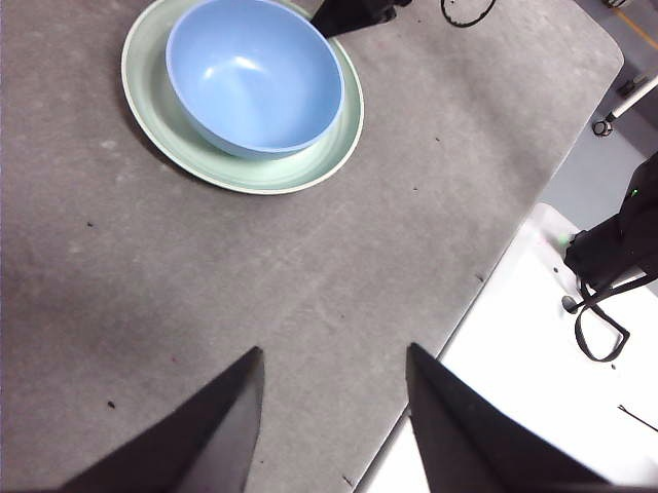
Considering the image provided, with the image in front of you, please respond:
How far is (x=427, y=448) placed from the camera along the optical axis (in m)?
0.102

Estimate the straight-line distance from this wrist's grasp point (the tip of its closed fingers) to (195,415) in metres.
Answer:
0.045

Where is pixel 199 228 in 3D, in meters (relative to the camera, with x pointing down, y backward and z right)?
(-0.014, -0.352, -0.103)

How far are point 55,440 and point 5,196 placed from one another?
0.160 meters

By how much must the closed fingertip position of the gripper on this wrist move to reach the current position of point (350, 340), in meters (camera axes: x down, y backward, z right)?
(0.043, -0.237, 0.009)

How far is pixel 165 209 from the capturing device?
347mm

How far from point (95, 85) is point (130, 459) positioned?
0.373 metres

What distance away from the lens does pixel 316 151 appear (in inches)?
16.55

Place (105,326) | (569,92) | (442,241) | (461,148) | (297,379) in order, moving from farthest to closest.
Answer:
(569,92), (461,148), (442,241), (297,379), (105,326)

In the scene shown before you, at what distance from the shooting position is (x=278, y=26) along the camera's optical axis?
402 mm

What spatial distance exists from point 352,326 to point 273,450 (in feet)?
0.351

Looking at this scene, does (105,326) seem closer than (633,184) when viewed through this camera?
Yes

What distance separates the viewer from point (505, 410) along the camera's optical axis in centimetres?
38.5

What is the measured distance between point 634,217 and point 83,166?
0.449 m

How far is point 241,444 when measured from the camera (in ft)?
0.330

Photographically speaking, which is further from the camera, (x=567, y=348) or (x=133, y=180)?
(x=567, y=348)

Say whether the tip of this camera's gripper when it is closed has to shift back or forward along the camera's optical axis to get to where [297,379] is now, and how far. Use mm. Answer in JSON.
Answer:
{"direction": "forward", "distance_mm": 208}

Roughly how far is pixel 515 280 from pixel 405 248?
12.1cm

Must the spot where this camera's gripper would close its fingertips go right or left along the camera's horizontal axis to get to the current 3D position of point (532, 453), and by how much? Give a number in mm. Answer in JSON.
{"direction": "right", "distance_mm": 29}

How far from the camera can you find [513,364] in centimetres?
40.9

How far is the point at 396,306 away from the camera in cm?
39.0

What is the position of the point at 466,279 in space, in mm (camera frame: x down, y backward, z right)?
(30, -432, 120)

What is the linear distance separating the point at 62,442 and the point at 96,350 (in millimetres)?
53

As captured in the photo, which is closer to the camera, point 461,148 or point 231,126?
point 231,126

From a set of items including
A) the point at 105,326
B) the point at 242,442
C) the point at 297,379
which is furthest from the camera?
the point at 297,379

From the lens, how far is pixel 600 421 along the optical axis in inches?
16.51

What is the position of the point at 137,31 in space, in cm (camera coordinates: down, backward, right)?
(-17.3, -37.5, -15.9)
